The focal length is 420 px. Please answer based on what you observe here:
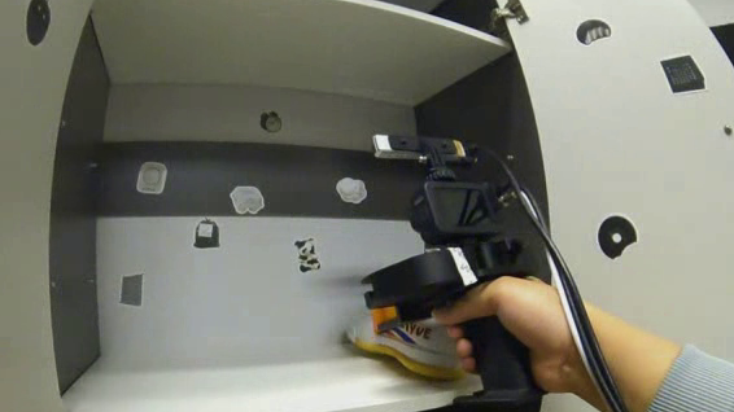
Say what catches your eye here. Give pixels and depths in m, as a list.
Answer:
- shoe cabinet [291,39]: 0.488 m

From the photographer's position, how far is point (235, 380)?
354 mm

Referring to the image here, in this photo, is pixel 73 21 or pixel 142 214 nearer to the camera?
pixel 73 21

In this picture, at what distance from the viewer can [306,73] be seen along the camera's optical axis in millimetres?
587

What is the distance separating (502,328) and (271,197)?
0.392m

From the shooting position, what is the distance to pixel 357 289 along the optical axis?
0.598 meters

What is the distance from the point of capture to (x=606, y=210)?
360mm

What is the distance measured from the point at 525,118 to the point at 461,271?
0.289 metres

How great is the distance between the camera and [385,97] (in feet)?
2.238

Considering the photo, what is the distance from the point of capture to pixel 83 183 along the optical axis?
37.9cm

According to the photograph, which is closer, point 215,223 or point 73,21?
point 73,21

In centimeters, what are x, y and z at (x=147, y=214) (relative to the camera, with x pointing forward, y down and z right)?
(49.6, 0.3, -28.9)

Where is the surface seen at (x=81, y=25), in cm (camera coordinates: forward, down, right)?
(25.1, -18.8, -21.5)

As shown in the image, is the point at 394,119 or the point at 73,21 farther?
the point at 394,119

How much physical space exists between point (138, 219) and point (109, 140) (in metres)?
0.140

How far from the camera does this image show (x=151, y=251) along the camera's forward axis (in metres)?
0.488

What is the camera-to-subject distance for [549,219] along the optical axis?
1.411 ft

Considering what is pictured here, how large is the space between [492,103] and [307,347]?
0.464 m
